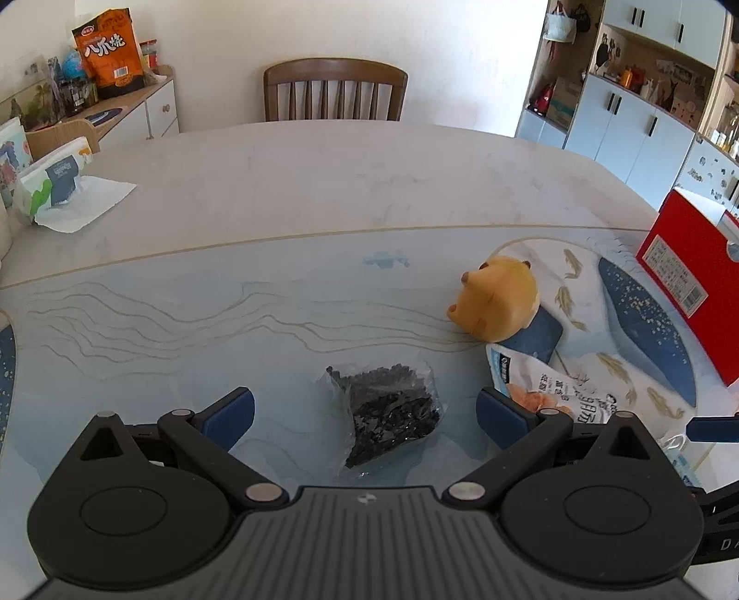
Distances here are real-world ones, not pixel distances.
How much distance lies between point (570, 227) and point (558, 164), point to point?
24.6 cm.
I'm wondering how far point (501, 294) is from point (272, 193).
23.8 cm.
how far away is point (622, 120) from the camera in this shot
158.5 cm.
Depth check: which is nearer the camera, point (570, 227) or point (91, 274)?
Point (91, 274).
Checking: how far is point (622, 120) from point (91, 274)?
268.8 cm.
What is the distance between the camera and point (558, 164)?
50.6 cm.
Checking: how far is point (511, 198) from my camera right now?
37.2 cm.
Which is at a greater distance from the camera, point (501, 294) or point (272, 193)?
Point (272, 193).
